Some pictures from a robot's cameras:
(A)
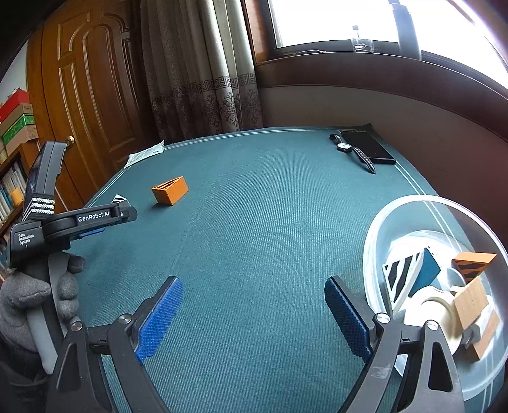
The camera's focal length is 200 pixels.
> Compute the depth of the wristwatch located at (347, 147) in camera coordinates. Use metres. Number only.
0.340
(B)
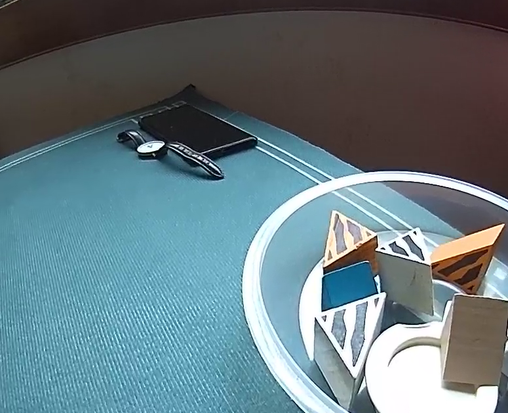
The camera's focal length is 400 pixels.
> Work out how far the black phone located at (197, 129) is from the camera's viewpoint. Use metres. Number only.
0.453
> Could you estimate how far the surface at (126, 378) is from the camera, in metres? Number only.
0.188
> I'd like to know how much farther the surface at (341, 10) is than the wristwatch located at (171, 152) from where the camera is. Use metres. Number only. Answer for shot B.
0.082
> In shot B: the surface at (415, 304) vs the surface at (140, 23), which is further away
surface at (140, 23)
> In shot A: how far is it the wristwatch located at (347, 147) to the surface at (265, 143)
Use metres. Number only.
0.184
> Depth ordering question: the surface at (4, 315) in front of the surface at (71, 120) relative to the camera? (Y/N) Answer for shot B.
Y.
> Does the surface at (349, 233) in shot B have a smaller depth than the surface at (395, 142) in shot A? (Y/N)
Y.
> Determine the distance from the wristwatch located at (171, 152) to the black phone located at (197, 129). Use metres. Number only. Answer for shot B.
0.049
